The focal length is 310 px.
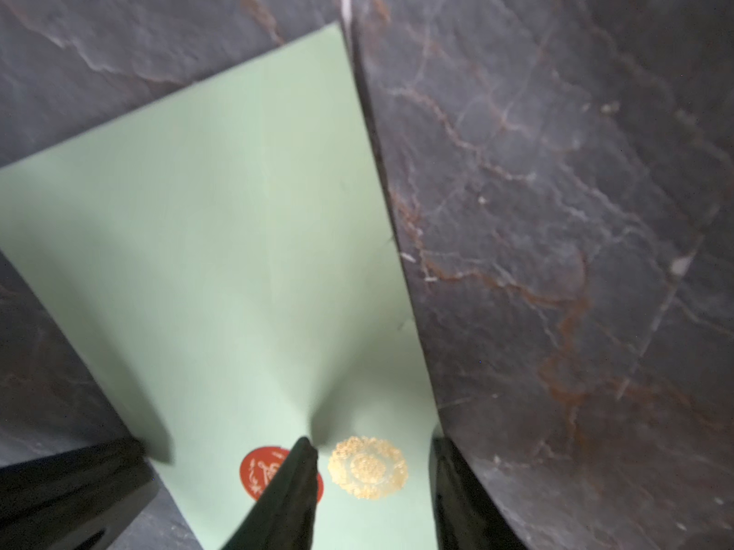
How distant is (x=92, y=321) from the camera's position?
0.319 ft

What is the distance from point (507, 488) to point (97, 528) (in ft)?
0.420

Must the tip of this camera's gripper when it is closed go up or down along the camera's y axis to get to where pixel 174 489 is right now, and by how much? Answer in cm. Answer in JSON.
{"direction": "down", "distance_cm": 2.5}

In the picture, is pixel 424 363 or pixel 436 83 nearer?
pixel 436 83

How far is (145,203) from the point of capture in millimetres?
81

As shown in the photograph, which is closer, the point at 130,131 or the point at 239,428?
the point at 130,131

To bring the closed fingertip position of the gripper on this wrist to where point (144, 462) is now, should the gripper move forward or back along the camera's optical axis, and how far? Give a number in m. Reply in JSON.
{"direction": "forward", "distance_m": 0.020}

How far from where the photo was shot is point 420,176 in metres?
0.067

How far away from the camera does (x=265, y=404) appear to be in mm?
97

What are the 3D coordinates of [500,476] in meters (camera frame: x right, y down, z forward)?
(0.041, 0.058, 0.093)

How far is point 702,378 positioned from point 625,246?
0.039m

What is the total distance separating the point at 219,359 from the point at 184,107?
6.3 centimetres

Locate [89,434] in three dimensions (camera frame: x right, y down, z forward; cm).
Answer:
(-10.2, 5.5, 11.7)

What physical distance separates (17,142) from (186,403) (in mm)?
79

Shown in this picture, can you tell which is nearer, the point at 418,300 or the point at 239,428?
the point at 418,300

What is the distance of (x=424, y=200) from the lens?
0.226 ft

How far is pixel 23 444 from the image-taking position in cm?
12.5

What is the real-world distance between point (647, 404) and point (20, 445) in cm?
21.6

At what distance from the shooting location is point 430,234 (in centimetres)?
7.1

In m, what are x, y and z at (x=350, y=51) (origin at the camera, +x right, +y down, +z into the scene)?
(-0.003, -0.042, 0.062)

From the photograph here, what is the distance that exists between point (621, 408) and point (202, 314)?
4.57 inches

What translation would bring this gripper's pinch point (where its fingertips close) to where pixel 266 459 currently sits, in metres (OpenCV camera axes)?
(-0.038, 0.007, 0.011)

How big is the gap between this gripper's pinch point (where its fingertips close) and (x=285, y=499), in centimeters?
3.3

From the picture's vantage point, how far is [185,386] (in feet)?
0.328

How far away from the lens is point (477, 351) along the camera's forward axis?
8.0 cm
